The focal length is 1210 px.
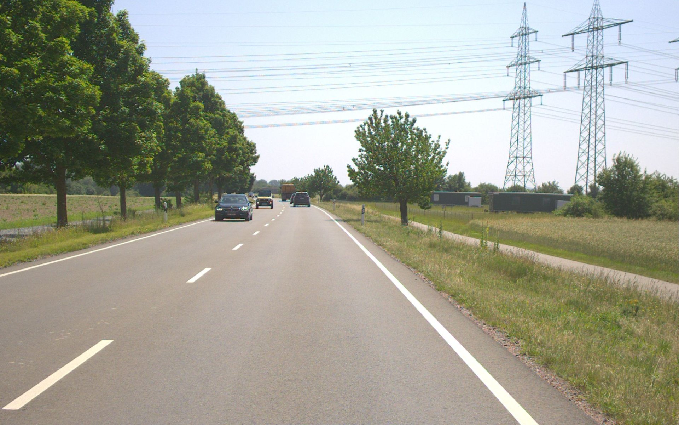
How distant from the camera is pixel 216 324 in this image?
46.1ft

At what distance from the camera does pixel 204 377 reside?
10.1 meters

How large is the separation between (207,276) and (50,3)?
13518mm

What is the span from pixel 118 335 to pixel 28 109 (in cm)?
1988

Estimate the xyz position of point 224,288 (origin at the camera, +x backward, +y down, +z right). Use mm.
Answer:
(-19132, 1260, -1784)

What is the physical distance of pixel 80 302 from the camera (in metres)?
16.5

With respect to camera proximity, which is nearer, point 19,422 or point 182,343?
point 19,422

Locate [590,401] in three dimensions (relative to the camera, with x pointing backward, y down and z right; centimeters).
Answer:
(-920, 146, 192)

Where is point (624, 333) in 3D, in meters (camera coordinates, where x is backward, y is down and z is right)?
(-14.44, 1.49, 3.42)

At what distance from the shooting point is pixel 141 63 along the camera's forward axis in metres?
46.2

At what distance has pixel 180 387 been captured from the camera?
955 centimetres

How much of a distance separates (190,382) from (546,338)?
15.5 ft

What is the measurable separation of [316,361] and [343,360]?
0.25m

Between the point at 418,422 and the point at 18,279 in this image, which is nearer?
the point at 418,422

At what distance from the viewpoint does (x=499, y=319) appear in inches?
586

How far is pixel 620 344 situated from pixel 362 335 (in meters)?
2.77

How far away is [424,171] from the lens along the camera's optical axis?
2736 inches

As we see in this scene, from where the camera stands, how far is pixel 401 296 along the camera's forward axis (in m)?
18.0

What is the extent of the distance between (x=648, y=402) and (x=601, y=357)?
294 centimetres

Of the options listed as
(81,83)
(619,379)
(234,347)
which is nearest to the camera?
(619,379)

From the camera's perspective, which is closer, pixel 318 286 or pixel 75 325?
pixel 75 325

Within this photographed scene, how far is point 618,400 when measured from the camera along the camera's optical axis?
29.2 feet

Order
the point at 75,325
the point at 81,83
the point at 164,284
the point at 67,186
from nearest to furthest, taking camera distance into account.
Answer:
1. the point at 75,325
2. the point at 164,284
3. the point at 81,83
4. the point at 67,186
